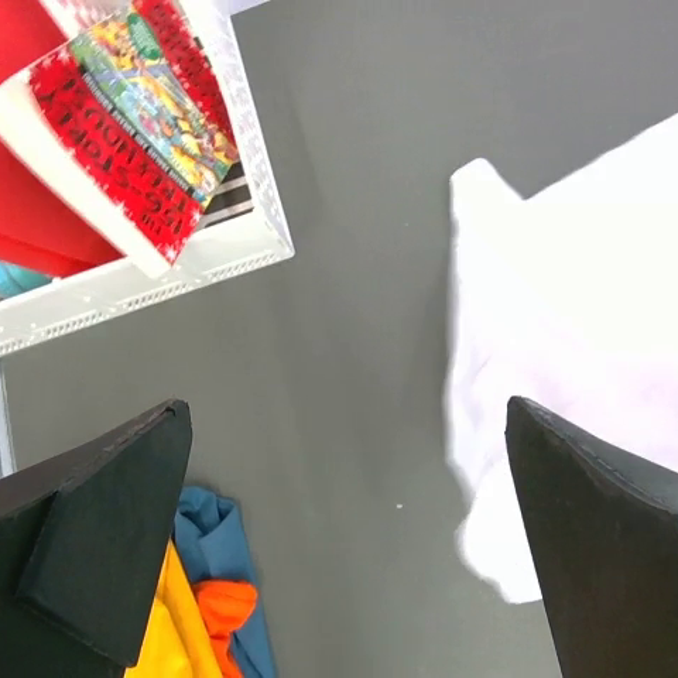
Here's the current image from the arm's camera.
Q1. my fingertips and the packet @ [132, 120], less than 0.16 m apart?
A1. No.

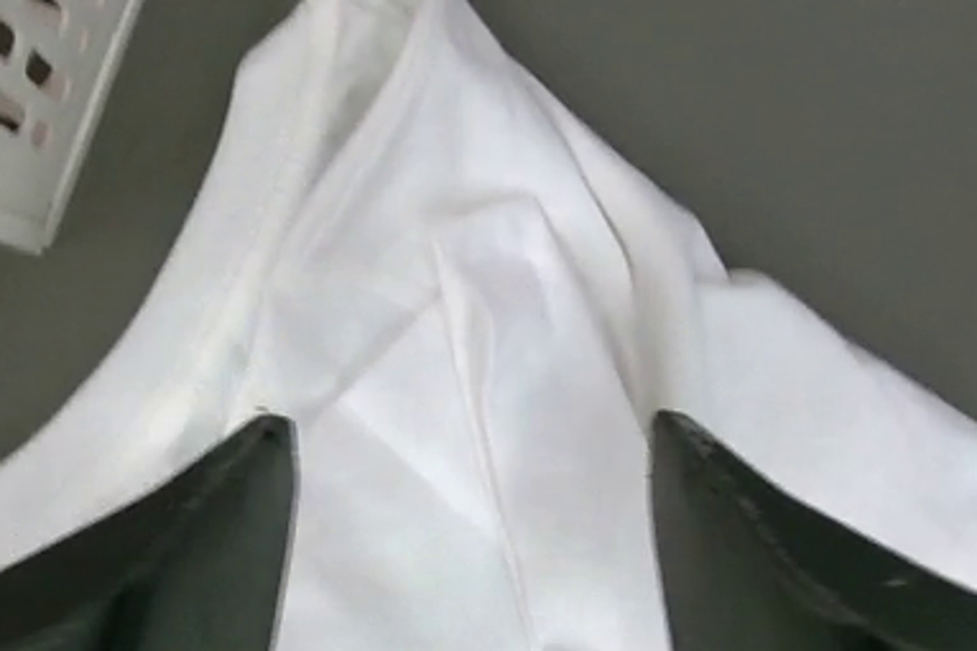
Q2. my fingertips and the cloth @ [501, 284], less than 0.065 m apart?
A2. No.

